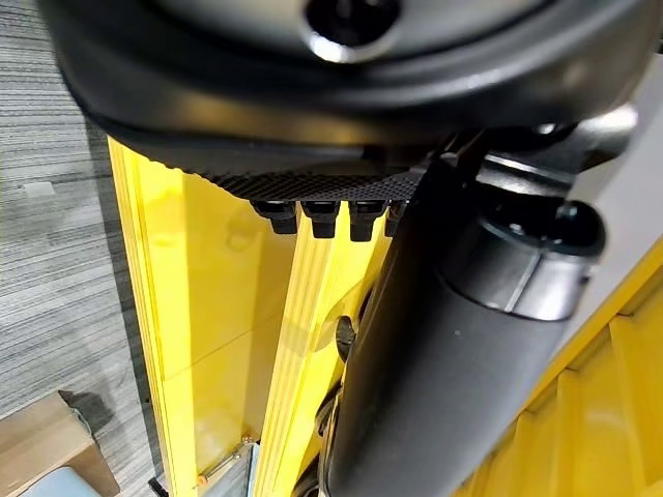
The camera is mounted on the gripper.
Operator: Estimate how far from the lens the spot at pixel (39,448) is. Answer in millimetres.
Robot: Approximately 693 mm
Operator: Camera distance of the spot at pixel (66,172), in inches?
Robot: Approximately 23.3 in
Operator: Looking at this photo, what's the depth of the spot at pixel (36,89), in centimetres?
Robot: Approximately 50.4 cm
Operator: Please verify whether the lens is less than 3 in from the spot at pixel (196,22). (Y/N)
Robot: Y
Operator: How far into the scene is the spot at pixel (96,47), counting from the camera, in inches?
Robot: Approximately 1.7 in
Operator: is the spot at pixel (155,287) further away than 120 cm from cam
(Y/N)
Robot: N
